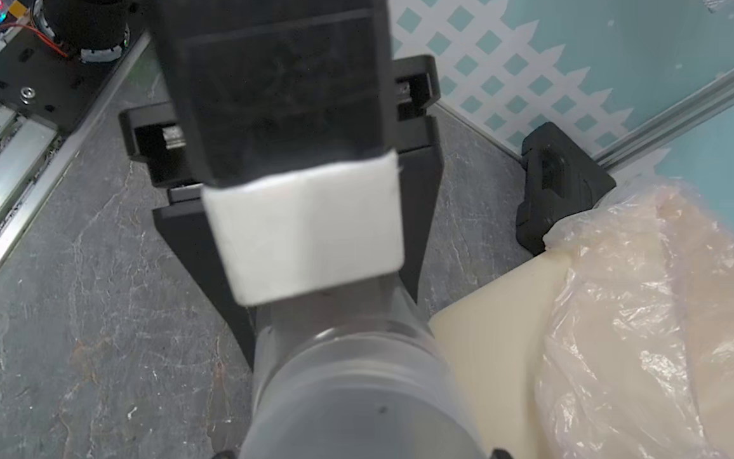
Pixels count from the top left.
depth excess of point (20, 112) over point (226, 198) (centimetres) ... 29
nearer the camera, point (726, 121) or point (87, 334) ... point (87, 334)
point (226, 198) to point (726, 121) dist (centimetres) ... 86
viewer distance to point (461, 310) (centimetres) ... 42
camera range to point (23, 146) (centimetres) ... 34
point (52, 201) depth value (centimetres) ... 33
